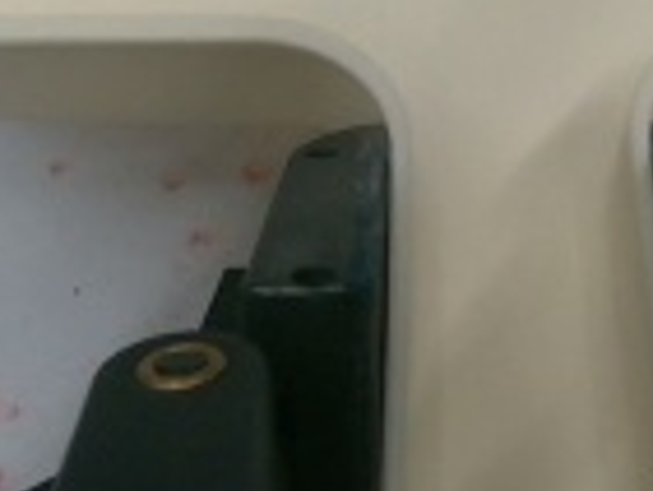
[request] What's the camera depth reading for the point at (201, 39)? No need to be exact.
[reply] Depth: 10 centimetres.
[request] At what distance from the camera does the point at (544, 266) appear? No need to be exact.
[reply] The camera is 11 centimetres from the point at (544, 266).
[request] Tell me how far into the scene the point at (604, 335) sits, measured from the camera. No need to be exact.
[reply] Its depth is about 10 centimetres.
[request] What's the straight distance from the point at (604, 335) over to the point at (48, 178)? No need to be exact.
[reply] Roughly 9 centimetres.
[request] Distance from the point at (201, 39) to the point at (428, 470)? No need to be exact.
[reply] It's about 5 centimetres.
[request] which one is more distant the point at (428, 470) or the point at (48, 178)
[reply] It would be the point at (48, 178).
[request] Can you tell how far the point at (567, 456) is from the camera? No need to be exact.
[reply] It's roughly 10 centimetres from the lens.
